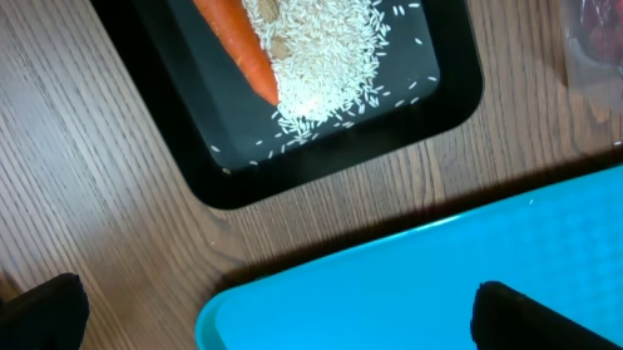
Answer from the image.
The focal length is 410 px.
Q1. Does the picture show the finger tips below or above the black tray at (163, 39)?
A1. below

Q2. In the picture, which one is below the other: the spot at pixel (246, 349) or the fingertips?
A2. the spot at pixel (246, 349)

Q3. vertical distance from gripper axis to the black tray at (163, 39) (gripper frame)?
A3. up by 23 mm

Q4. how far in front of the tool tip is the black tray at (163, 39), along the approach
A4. ~194 mm

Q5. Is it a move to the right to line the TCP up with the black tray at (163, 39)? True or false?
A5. false

